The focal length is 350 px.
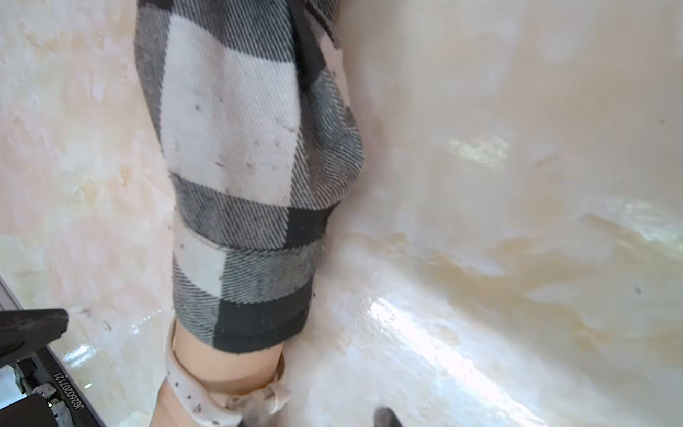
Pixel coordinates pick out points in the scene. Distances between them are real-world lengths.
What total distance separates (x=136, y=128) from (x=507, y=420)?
217mm

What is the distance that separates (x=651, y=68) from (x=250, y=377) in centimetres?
14.9

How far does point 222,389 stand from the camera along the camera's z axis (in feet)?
0.418

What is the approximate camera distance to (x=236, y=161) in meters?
0.096

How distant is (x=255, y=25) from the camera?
0.279ft

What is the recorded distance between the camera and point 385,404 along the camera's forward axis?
0.140 metres

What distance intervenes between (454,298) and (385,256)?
27 millimetres

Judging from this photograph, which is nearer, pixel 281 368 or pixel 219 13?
pixel 219 13

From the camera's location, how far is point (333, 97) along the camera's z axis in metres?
0.099

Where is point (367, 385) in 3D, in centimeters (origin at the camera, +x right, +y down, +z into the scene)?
(1.0, 6.6, 14.3)

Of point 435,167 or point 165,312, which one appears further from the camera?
point 165,312

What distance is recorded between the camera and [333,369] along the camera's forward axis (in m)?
0.149

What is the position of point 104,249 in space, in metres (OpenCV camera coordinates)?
(-0.162, 0.023, 0.224)

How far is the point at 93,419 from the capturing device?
26.6cm

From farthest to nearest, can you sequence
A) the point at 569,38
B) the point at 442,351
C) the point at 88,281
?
1. the point at 88,281
2. the point at 442,351
3. the point at 569,38

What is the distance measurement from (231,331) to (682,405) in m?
0.130

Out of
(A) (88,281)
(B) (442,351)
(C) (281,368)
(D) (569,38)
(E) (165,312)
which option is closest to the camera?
(D) (569,38)

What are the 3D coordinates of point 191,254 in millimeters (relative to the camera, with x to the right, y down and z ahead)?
(-49, 12, 109)

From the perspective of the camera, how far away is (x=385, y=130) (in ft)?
0.423

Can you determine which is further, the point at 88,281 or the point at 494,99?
the point at 88,281

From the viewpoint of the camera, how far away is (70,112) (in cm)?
22.3

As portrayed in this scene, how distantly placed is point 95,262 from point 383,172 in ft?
0.718
